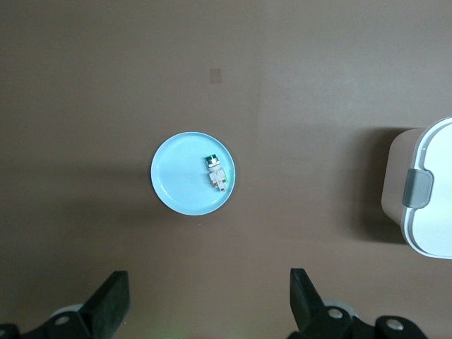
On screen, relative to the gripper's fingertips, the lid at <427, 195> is higher.
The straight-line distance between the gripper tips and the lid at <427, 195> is 0.438 m.
